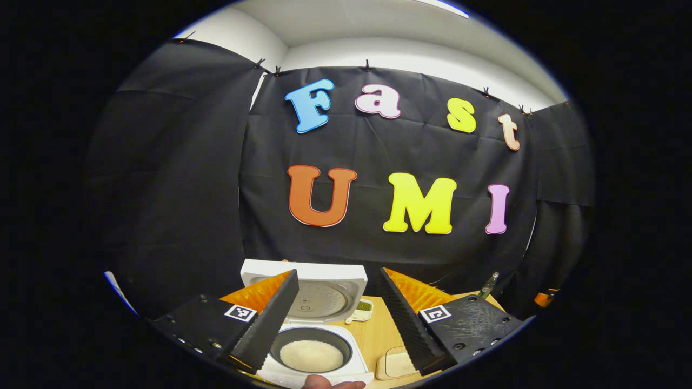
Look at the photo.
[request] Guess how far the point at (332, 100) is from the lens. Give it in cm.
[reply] roughly 71.3 centimetres
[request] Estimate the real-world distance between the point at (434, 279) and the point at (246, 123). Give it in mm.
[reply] roughly 1306 millimetres
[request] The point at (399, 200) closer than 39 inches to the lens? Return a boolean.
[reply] true
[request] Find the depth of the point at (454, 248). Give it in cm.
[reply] roughly 66.8 centimetres
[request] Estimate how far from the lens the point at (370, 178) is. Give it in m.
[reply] roughly 0.728 metres
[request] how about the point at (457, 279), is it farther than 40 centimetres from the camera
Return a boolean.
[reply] true
